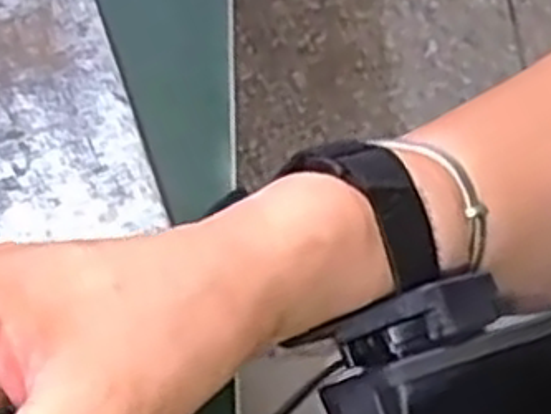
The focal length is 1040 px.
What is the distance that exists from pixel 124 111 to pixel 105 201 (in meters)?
0.036

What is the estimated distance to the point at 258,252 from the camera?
0.268 metres

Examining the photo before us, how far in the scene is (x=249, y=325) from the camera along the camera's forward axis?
10.25 inches

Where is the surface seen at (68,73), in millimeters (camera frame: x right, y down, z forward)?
(-72, -47, 358)

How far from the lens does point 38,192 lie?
0.329 meters

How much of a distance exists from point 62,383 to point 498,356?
0.129 meters

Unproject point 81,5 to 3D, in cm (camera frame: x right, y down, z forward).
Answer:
(-7.0, -7.3, 37.4)

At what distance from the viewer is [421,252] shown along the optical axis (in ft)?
1.019

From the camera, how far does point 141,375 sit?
23.7 centimetres

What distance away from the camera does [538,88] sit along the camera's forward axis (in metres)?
0.376

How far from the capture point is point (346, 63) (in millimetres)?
1374

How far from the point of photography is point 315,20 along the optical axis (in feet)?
4.593

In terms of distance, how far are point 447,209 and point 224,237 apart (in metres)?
0.077

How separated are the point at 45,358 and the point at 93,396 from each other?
15mm

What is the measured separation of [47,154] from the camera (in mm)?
338

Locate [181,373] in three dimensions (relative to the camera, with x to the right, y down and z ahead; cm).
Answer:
(-2.2, 3.9, 24.4)

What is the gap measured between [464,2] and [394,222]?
1219mm

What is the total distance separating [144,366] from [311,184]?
85 millimetres
